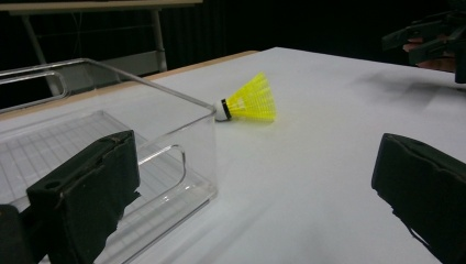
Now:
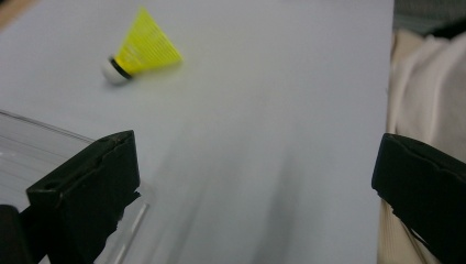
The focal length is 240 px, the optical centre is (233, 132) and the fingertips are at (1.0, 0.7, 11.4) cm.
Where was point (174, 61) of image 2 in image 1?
[268, 117]
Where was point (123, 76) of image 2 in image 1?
[226, 116]
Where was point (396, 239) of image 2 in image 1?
out of view
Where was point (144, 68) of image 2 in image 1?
[243, 115]
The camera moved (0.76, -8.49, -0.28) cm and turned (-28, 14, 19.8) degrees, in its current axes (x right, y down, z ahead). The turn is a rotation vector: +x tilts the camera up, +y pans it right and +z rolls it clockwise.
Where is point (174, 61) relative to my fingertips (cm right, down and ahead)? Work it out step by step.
Same point in image 1: (268, 117)
Lens distortion: small
Corrected for the turn = (268, 117) rotated by (28, -14, -19.8) degrees = (178, -16)
Parallax in y = -16 - 61 = -77 px
Pixels from centre = -16 - 132 = -148 px
Depth = (focal length * move down - pixels from centre * move ahead) / parallax = (240 * (-8.49) - (-148) * (-0.28)) / (-77) = (-2037.6 - 41.44) / (-77) = -2079.04 / (-77) = 27.0 cm
Right of the camera = (x - centre x) * depth / focal length = (174 - 233) * 27.0 / 240 = -6.6 cm
Down from the camera = (y - centre y) * depth / focal length = (61 - 132) * 27.0 / 240 = -8.0 cm
Offset = (right, down, depth) - fingertips = (-6.6, -8.0, 27.0) - (1.0, 0.7, 11.4) = (-7.6, -8.7, 15.6) cm
Is that point where the fingertips would close? no
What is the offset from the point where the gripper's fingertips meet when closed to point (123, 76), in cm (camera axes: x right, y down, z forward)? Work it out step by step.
Same point in image 1: (226, 116)
Lens distortion: small
Corrected for the turn = (226, 116) rotated by (28, -14, -19.8) degrees = (129, -2)
Parallax in y = -2 - 76 = -78 px
Pixels from centre = -2 - 132 = -134 px
Depth = (focal length * move down - pixels from centre * move ahead) / parallax = (240 * (-8.49) - (-134) * (-0.28)) / (-78) = (-2037.6 - 37.52) / (-78) = -2075.12 / (-78) = 26.6 cm
Right of the camera = (x - centre x) * depth / focal length = (123 - 233) * 26.6 / 240 = -12.2 cm
Down from the camera = (y - centre y) * depth / focal length = (76 - 132) * 26.6 / 240 = -6.2 cm
Offset = (right, down, depth) - fingertips = (-12.2, -6.2, 26.6) - (1.0, 0.7, 11.4) = (-13.2, -6.9, 15.2) cm
Is that point where the fingertips would close? no
